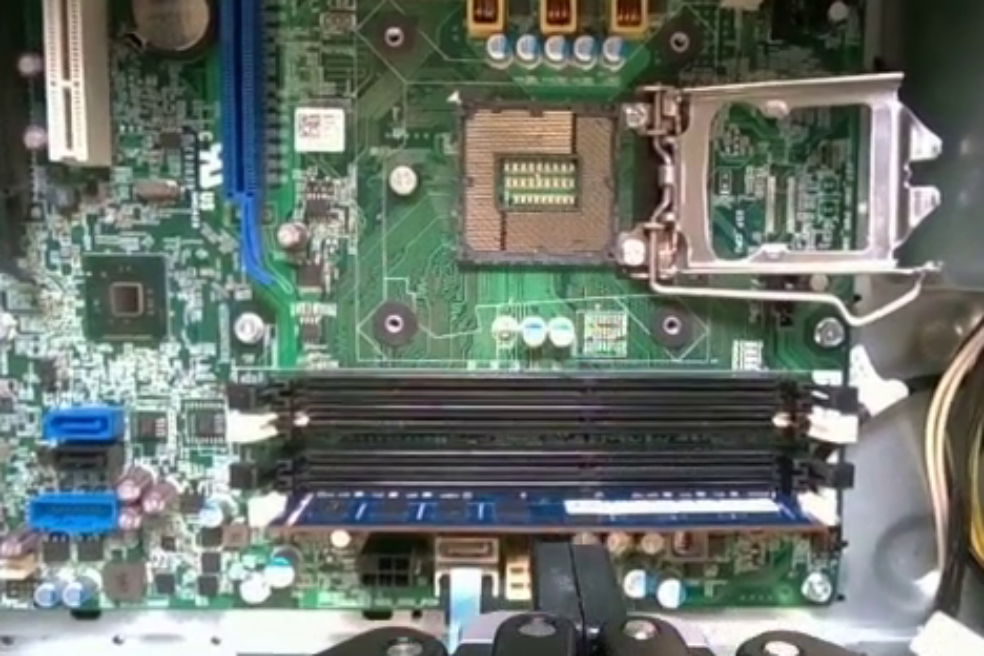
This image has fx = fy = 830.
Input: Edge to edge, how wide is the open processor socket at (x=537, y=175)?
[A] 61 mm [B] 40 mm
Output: [B] 40 mm
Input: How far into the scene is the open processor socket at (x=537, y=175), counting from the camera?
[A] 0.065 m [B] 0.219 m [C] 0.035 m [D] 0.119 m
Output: [B] 0.219 m
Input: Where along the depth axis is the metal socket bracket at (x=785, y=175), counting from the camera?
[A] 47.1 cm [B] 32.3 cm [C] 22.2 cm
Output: [C] 22.2 cm
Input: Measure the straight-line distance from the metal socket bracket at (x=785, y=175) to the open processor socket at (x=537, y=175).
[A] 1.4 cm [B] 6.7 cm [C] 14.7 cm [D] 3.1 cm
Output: [B] 6.7 cm
